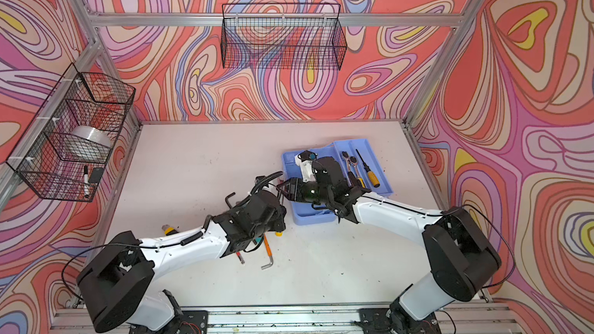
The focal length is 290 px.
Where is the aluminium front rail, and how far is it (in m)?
(503, 319), 0.774 m
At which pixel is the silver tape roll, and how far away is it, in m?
(90, 132), 0.754 m
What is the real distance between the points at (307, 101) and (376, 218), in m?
0.702
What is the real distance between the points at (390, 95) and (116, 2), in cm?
106.8
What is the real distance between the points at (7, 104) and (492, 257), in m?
1.000
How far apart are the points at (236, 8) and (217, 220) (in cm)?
67.8
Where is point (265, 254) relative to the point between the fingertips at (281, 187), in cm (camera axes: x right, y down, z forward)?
-4.8, 20.5, -1.1
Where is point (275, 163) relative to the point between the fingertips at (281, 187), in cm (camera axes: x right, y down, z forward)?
-0.7, -6.3, 21.4
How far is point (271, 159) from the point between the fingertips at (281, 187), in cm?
23.5
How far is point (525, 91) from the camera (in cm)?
72.2
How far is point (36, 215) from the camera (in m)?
0.713
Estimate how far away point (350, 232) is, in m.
0.918
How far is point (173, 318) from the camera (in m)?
0.638
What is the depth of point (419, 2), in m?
0.918
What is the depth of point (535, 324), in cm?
70.4
